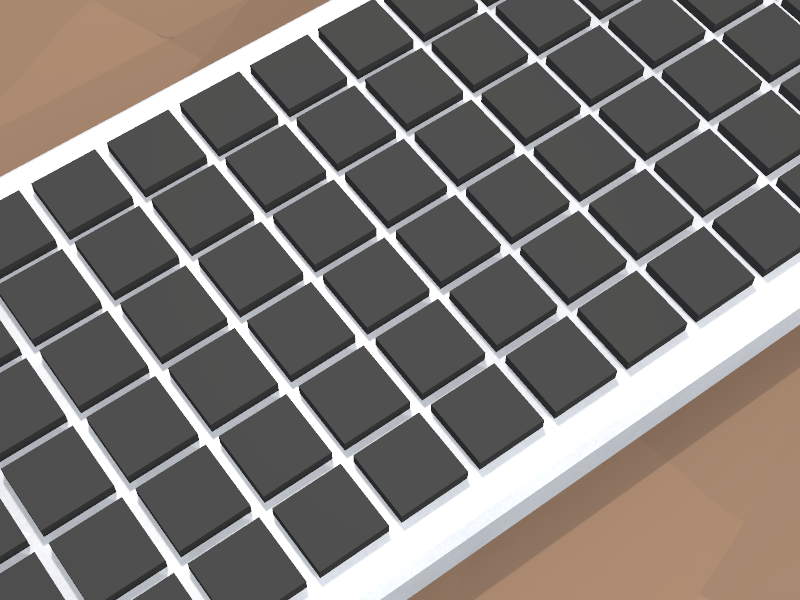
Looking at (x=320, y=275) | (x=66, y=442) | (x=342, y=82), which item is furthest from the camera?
(x=342, y=82)

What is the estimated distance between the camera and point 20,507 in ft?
0.946

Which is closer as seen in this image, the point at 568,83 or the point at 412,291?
the point at 412,291

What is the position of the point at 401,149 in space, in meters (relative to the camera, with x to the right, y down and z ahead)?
(0.000, -0.033, 0.330)

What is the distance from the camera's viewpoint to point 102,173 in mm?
327

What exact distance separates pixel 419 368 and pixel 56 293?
78 mm

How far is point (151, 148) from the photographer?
33.0cm

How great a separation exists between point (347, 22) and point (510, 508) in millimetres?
126

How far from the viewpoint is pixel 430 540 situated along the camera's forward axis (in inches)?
11.22

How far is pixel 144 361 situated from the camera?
0.302 metres

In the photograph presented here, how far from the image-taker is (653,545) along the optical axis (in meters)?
0.299

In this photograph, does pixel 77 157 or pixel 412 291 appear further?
pixel 77 157

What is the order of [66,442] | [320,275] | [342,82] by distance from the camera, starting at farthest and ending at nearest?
[342,82] > [320,275] > [66,442]

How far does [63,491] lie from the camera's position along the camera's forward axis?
287mm

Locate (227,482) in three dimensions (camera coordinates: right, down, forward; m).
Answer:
(-0.033, 0.035, 0.288)

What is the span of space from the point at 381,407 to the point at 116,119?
0.317 feet

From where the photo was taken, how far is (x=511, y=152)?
0.333m

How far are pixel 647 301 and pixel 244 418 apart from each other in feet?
0.284

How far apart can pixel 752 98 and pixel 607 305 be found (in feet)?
0.226

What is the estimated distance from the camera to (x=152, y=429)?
0.964 feet

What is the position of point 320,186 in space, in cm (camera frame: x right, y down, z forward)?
(-1.8, -2.5, 32.9)

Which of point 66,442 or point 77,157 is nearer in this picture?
point 66,442
